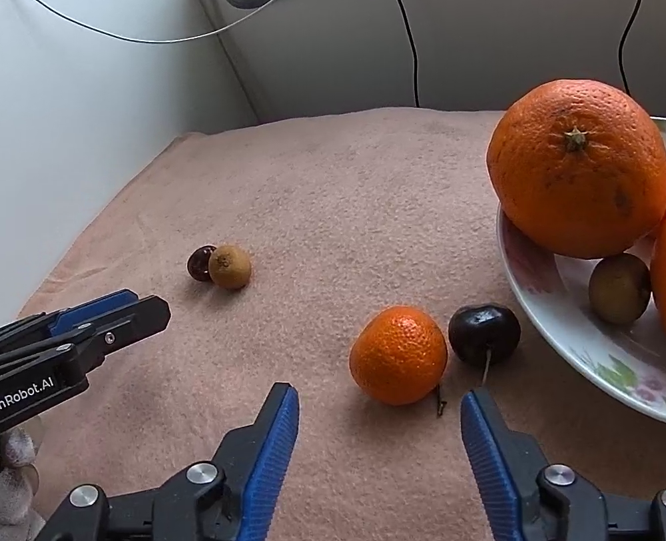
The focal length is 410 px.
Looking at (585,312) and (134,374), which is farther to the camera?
(134,374)

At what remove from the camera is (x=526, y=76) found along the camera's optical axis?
1.175 feet

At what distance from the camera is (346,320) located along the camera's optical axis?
193 millimetres

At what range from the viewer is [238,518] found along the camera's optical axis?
66mm

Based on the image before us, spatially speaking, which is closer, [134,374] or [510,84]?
[134,374]

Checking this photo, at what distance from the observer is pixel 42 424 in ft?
0.724

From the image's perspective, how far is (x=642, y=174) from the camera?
10.6 cm

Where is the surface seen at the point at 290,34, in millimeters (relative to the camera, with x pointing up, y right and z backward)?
(293, -59, -449)

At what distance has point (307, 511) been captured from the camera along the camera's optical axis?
134 millimetres

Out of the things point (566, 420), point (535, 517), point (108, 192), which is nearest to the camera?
point (535, 517)

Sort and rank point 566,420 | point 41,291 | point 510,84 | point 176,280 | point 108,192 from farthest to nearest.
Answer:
point 108,192
point 510,84
point 41,291
point 176,280
point 566,420

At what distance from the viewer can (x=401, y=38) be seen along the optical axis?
0.392 meters

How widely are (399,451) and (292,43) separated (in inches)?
18.94

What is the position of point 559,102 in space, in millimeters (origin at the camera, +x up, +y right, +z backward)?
(60, 78, -120)

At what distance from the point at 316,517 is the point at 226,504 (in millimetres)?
78

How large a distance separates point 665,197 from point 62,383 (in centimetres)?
23.8

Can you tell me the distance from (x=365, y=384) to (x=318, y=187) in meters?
0.164

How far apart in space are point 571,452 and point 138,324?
7.80 inches

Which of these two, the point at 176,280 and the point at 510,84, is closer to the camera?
the point at 176,280

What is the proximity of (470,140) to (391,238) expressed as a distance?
101mm

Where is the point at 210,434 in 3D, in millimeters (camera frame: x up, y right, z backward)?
(-74, -58, -173)

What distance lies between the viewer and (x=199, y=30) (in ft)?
1.538

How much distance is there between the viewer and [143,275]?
0.287 metres
